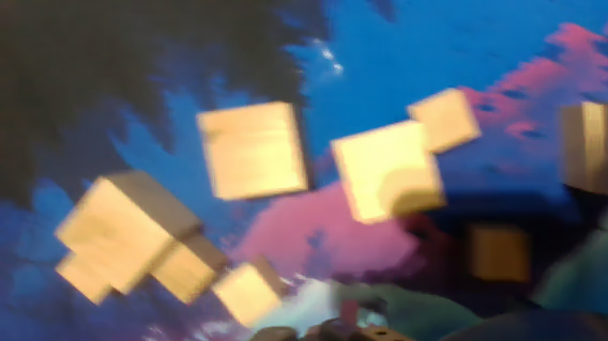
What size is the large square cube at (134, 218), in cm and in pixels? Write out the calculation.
Actual span ~ 6.4 cm
Endpoints: (93, 266), (163, 187)
Apparent span = sqrt((163 - 93)**2 + (266 - 187)**2) = 106 px
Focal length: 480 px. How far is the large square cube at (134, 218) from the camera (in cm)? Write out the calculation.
Distance = focal length * actual span / apparent span = 480 * 6.4 / 106 = 29.0 cm
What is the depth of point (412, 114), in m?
0.293
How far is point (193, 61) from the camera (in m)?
0.316
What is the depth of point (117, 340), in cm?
34.1
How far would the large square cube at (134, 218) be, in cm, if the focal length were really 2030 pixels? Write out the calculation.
Distance = focal length * actual span / apparent span = 2030 * 6.4 / 106 = 122.6 cm
